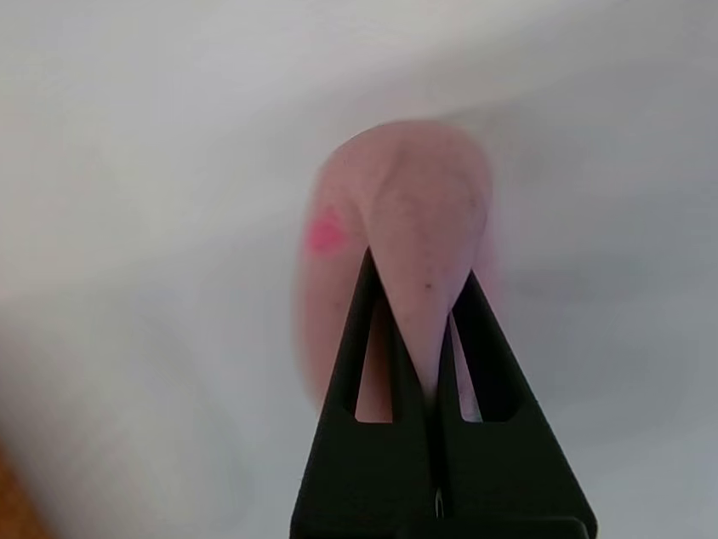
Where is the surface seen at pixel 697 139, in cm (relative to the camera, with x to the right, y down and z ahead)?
(11.5, -4.4, 18.7)

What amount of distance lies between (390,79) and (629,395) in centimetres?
15.5

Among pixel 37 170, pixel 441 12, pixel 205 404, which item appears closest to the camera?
pixel 441 12

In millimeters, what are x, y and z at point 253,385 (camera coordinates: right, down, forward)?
(-45, 50, 235)

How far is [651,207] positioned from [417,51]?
100 mm

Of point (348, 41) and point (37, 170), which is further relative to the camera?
point (37, 170)

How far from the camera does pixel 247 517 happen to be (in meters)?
0.259

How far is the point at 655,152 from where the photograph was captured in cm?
19.0

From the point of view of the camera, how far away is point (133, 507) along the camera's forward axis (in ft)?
0.867

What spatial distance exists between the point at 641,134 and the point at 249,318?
161 millimetres

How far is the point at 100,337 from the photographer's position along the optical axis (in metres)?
0.235

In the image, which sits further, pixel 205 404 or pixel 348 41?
pixel 205 404

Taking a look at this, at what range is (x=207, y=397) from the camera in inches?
9.43

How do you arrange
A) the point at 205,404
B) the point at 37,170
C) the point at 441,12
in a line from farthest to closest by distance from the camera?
the point at 205,404, the point at 37,170, the point at 441,12

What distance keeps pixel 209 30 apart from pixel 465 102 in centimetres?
9.3

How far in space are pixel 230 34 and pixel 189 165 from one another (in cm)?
4.9

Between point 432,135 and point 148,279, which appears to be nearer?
point 432,135

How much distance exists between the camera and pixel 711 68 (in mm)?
180

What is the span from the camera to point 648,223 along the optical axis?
0.198 m

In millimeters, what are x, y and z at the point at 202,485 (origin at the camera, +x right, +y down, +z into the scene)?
(-74, 101, 255)

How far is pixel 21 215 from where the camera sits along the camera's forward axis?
221 mm

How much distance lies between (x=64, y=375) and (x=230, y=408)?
77 mm

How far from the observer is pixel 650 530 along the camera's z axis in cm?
23.9
